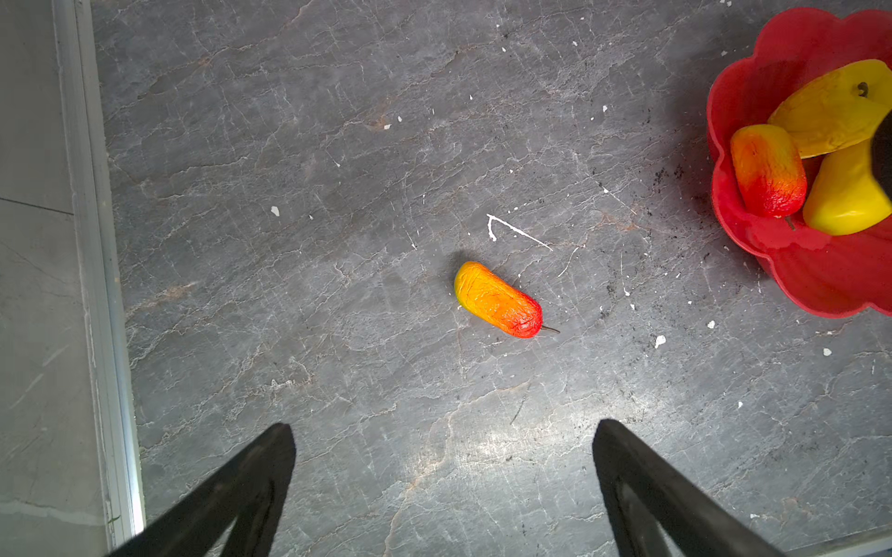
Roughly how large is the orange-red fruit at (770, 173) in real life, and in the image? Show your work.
Physical span ~ 7.7 cm
Endpoints: (758, 125), (781, 217)
Span in the image = sqrt((781 - 758)**2 + (217 - 125)**2) = 95 px
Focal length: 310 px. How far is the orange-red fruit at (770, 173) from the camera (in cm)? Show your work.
Depth = focal length * physical span / span in the image = 310 * 7.7 / 95 = 25.1 cm
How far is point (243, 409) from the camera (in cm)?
28.5
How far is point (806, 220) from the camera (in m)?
0.293
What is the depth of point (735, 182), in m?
0.283
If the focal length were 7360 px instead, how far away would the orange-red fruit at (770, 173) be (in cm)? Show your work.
Depth = focal length * physical span / span in the image = 7360 * 7.7 / 95 = 596.5 cm
